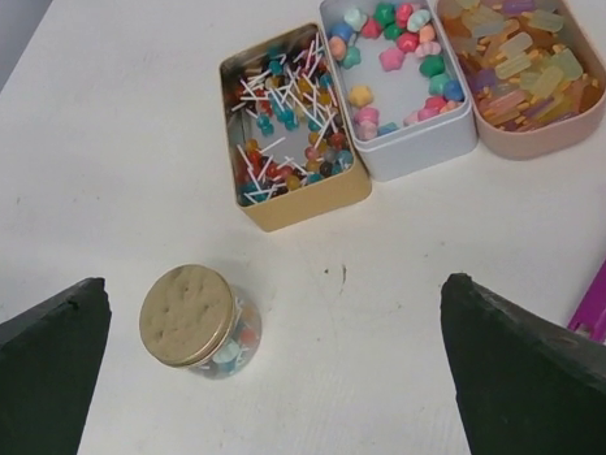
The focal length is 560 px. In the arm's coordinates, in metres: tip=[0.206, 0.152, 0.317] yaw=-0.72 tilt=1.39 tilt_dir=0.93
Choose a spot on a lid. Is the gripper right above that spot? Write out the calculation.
Lid: pixel (186, 312)
Spot straight below the gripper: (443, 430)
Gap right in the image ≈ -0.178 m
Gap up in the image ≈ 0.091 m
Image right, in the arm's axes = (cos(yaw), sin(yaw)) = (cos(-0.72), sin(-0.72)) = (0.752, -0.659)
Image up, in the arm's axes = (-sin(yaw), cos(yaw)) = (0.659, 0.752)
Move = gap right × image right + gap up × image up = -0.178 × (0.752, -0.659) + 0.091 × (0.659, 0.752) = (-0.074, 0.186) m
Goal = tip + move = (0.206, 0.152) + (-0.074, 0.186) = (0.132, 0.338) m
Distance to move = √((-0.074)² + 0.186²) = 0.200 m
Lined up (within 0.02 m)? 0.200 ≥ 0.02, so no
